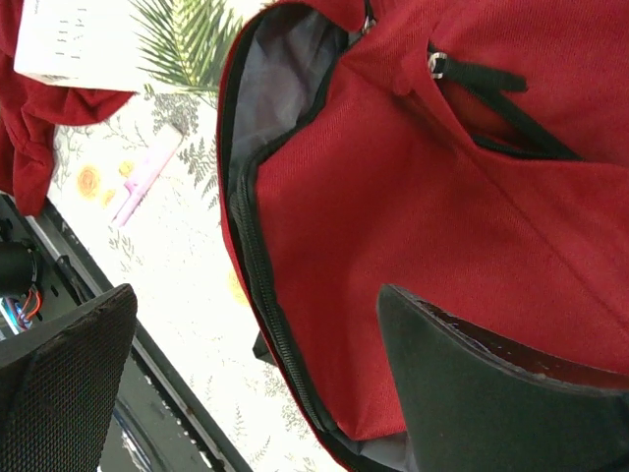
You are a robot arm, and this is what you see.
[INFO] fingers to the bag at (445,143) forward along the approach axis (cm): 11.1
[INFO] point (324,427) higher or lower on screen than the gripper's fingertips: lower
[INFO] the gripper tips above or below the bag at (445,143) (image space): below
